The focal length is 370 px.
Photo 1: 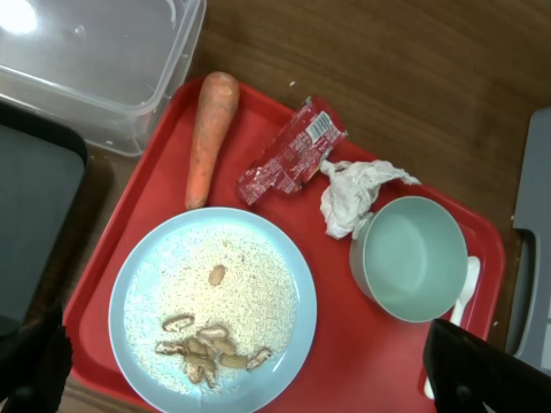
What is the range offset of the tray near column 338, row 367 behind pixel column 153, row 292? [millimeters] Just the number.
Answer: 57
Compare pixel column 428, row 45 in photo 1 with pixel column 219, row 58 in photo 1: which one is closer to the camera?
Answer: pixel column 219, row 58 in photo 1
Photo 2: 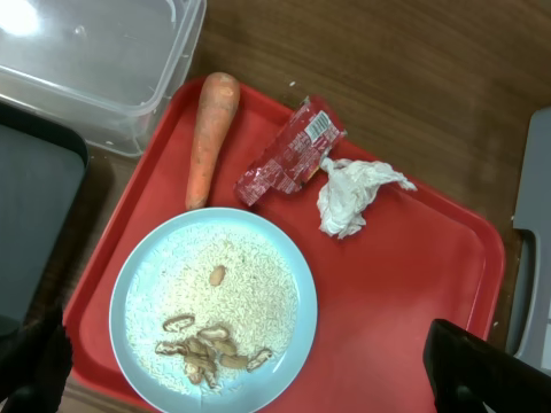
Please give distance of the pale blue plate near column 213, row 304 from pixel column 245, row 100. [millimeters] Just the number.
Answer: 199
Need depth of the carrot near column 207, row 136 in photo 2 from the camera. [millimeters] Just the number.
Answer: 331
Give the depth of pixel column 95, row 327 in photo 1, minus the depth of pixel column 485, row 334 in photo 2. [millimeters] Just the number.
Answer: -118
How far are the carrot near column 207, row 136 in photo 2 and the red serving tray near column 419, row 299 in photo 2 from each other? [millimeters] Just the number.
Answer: 286
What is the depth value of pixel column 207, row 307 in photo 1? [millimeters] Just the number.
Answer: 333
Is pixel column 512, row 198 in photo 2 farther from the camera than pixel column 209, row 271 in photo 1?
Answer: Yes
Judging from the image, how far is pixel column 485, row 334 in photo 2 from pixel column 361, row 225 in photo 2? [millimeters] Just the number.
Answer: 196
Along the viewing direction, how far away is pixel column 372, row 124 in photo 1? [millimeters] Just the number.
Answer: 428
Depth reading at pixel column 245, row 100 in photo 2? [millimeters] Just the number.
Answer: 369
